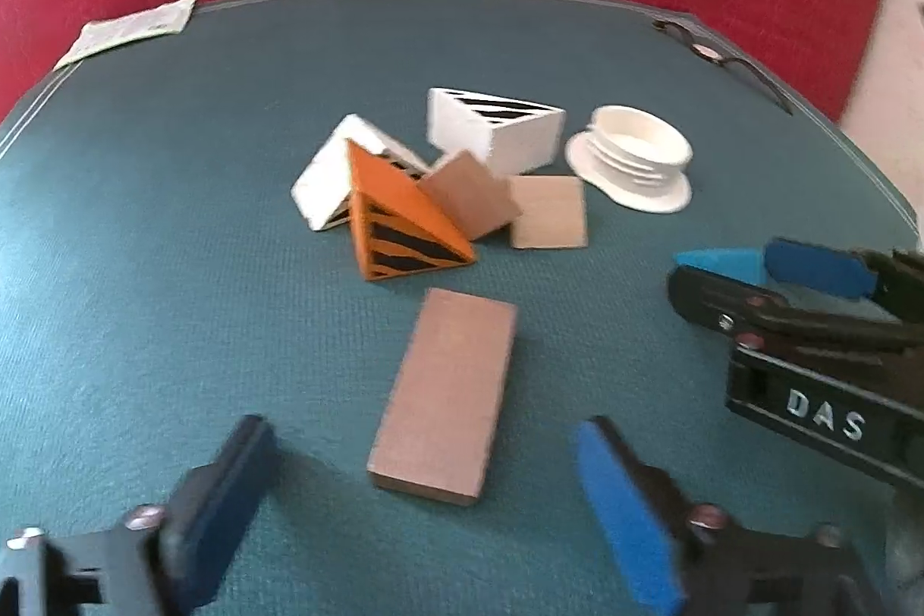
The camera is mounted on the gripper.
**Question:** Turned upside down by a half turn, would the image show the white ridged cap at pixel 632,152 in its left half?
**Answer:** Yes

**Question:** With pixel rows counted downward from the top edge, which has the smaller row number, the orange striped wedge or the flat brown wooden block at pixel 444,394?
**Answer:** The orange striped wedge

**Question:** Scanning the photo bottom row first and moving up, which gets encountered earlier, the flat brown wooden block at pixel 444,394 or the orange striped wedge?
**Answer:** The flat brown wooden block

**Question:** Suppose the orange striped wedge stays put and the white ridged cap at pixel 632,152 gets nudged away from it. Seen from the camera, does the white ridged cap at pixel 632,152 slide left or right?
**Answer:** Right

